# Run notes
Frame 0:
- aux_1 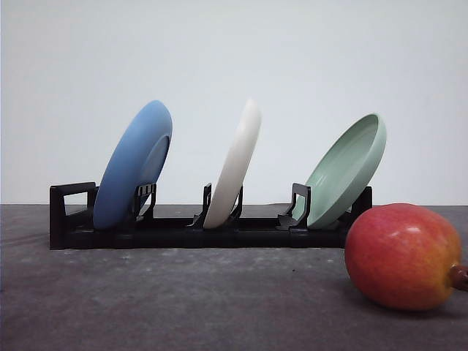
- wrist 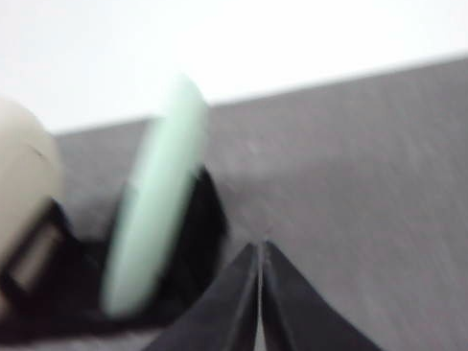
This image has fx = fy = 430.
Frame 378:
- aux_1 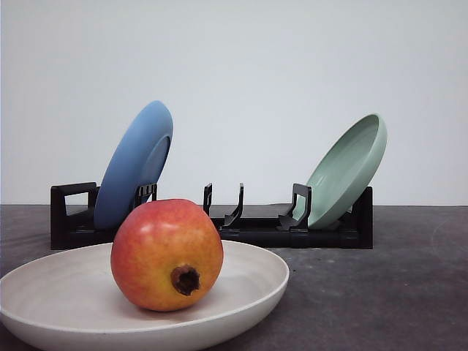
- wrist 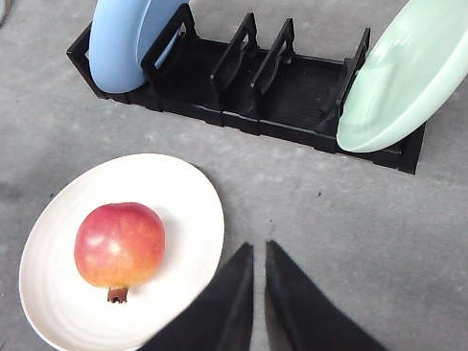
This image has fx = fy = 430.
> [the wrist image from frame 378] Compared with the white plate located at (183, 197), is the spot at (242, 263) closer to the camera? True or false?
true
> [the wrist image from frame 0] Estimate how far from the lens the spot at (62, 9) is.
around 0.735 meters
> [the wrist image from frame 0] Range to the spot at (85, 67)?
around 0.786 meters
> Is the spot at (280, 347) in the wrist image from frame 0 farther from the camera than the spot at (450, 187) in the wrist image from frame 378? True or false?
false
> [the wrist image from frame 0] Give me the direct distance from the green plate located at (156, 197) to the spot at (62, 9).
around 0.585 meters
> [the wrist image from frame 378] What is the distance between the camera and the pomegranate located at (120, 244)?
around 0.366 meters
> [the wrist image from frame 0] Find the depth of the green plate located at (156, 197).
around 0.286 meters
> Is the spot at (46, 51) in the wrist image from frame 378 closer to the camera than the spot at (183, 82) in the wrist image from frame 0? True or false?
false
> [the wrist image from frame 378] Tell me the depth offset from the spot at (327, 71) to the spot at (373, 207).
around -0.093 meters
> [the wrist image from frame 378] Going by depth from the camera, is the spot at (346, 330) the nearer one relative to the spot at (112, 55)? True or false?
true
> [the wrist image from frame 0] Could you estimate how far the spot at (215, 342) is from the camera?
around 0.076 meters
